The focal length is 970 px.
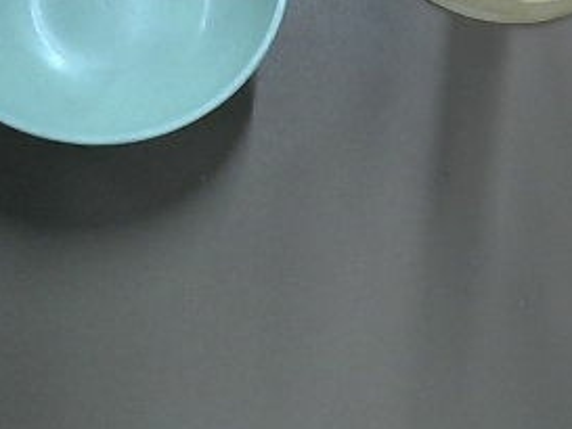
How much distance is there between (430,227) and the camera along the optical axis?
0.39 meters

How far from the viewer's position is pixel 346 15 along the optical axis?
401mm

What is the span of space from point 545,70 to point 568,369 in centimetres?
12.6

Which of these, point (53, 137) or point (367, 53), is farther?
point (367, 53)

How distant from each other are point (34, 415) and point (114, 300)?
52 mm

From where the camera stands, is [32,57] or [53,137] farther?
[32,57]

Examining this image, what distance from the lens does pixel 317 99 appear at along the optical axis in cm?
39.5

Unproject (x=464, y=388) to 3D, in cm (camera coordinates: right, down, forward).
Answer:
(7.2, 7.0, 38.6)

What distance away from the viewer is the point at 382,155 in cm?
39.5

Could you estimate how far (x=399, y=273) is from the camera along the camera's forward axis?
1.277 ft

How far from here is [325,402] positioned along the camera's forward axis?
0.38 metres

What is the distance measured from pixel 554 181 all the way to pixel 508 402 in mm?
94

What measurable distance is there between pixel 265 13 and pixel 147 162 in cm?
7.8

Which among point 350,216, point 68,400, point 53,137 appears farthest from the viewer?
point 350,216

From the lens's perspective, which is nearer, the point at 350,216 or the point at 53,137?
the point at 53,137

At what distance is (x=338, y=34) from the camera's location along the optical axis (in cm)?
40.0

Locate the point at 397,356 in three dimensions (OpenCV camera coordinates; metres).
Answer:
(0.045, 0.057, 0.384)

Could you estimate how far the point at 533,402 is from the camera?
389 mm

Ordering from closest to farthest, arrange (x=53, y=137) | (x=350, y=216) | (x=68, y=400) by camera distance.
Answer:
(x=53, y=137), (x=68, y=400), (x=350, y=216)

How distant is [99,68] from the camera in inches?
14.92

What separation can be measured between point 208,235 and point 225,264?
0.044 ft

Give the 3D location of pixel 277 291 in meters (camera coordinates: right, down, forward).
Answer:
(-0.003, 0.031, 0.382)

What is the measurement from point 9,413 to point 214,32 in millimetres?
162
